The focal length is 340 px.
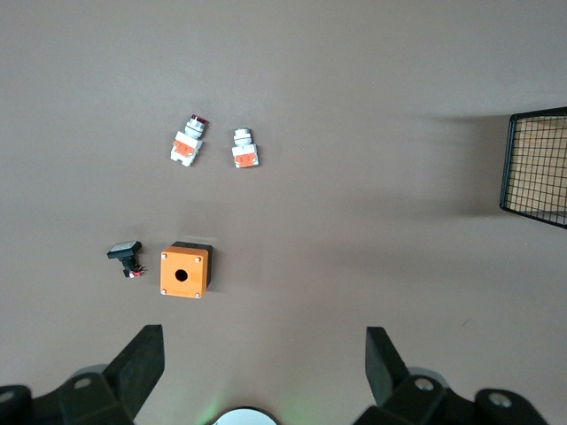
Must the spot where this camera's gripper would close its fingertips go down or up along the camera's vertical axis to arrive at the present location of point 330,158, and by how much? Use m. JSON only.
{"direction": "up", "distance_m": 0.162}

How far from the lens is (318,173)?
594 mm

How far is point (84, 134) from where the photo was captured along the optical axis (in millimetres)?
597

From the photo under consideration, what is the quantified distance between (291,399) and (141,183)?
51.2cm

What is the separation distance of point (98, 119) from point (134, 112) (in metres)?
0.065

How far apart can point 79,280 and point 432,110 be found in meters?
0.712

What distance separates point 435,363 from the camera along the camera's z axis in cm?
65.9

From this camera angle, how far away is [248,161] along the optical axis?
1.864ft

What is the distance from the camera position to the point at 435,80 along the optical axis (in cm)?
55.4

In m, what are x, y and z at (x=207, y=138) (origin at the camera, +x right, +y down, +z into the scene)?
(-0.135, -0.134, 0.590)

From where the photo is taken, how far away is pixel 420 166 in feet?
1.916

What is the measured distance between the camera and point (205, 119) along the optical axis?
58.3 centimetres

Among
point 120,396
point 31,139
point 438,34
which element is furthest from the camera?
point 31,139

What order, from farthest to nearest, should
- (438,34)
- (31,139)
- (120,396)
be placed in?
(31,139)
(438,34)
(120,396)

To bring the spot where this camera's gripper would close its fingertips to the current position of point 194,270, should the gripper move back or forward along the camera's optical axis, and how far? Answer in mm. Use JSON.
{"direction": "forward", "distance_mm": 411}

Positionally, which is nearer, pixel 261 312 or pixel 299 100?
pixel 299 100

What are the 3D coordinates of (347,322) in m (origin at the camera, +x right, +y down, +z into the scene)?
(0.116, 0.202, 0.649)

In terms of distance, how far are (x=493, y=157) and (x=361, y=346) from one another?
0.414 m

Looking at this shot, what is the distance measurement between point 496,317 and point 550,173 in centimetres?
27.2

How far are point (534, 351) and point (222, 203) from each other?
647mm

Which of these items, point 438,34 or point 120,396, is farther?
point 438,34

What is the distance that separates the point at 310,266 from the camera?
62.9 centimetres

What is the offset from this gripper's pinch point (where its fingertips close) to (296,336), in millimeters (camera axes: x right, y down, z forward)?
(30, 170, 495)

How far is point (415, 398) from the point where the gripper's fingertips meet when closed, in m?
0.082

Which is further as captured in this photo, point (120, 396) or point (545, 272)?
point (545, 272)

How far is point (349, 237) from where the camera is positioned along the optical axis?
615 millimetres

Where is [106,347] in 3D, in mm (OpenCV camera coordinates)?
(-360, 263, 683)
